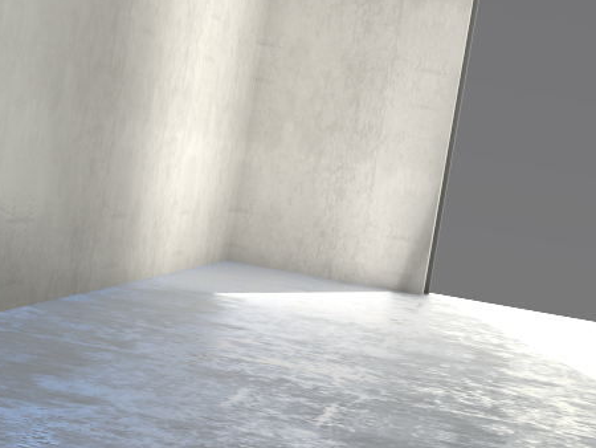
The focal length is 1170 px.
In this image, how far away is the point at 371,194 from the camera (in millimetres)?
6961

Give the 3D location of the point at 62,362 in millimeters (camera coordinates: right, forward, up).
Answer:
(-657, 3403, -390)

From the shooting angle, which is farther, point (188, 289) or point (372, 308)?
point (372, 308)

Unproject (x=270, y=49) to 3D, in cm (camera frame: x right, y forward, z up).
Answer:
(-16, 705, 104)

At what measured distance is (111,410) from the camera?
2918 millimetres

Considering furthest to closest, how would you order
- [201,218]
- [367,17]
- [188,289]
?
[367,17]
[201,218]
[188,289]

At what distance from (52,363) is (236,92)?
3.52 meters

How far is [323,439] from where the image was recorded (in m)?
2.93

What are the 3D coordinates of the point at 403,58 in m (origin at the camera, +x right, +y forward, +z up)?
(0.62, 6.90, 0.97)

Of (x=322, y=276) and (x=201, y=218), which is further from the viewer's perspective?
(x=322, y=276)

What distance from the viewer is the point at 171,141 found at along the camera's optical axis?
5.65m

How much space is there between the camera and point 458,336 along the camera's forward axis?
5312mm

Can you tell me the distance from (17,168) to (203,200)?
2.41 m

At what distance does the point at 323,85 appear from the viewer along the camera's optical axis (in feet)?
22.9

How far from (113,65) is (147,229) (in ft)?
3.39

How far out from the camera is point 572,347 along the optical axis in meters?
5.53

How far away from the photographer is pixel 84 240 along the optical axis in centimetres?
474

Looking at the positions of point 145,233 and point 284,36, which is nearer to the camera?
point 145,233

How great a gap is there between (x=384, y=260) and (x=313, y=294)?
3.36 feet

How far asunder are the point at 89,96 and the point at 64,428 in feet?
6.87

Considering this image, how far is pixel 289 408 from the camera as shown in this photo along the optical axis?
3227 millimetres

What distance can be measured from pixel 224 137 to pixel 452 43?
145 centimetres

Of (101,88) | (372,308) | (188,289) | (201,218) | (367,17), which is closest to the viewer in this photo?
(101,88)
